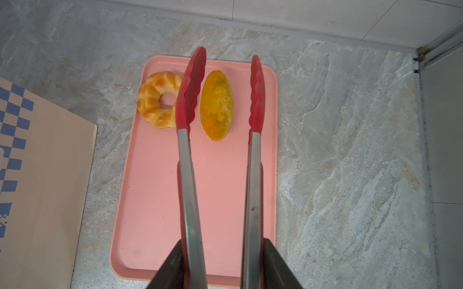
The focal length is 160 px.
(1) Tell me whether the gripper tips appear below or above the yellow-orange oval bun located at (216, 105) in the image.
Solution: Below.
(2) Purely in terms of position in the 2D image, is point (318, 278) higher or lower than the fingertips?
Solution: Lower.
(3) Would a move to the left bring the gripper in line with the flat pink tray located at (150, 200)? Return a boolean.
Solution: True
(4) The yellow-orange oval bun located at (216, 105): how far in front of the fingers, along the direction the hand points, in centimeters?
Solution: 21.0 cm.
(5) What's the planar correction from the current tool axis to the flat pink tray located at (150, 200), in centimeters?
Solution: Left by 12.5 cm and down by 10.6 cm.
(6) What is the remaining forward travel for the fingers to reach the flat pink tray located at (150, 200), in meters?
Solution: 0.163 m.
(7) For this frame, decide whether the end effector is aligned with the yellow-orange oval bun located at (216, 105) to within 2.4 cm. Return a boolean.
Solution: False
